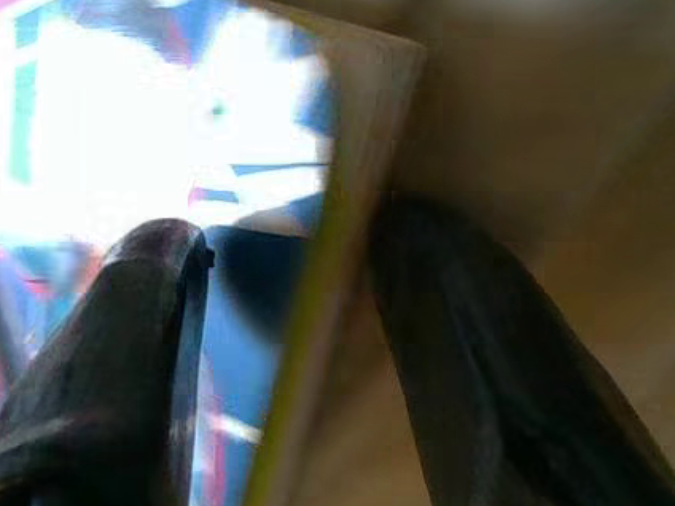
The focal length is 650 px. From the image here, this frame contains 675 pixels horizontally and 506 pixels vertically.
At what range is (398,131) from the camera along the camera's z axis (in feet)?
0.30

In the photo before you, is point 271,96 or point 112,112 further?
point 112,112

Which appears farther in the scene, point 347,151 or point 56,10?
point 56,10

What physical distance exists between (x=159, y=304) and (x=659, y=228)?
2.64 inches

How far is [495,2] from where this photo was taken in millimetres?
87

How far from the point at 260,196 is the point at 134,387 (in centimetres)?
4.3

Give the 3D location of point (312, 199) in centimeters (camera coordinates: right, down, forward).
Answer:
(-0.4, -0.8, 9.1)

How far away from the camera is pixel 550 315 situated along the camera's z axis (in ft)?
0.23

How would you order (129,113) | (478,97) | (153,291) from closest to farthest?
1. (153,291)
2. (478,97)
3. (129,113)

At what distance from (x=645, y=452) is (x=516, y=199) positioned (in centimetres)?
3.8

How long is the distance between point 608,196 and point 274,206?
46mm

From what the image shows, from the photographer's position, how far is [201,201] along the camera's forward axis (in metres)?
0.10

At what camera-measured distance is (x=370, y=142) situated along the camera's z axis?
89 mm

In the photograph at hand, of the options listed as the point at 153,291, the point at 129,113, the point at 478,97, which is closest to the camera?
the point at 153,291

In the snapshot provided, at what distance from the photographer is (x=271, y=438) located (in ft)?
0.33

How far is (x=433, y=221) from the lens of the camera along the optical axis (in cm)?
8.6

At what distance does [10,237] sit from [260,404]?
7.9cm

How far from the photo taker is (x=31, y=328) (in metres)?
0.14

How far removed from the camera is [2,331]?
0.14 meters

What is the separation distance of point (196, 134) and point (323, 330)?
1.52 inches

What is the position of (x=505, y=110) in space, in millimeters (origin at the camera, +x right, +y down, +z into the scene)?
(22, -19, 88)

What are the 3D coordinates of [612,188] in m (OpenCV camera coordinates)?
(0.036, -0.009, 0.088)
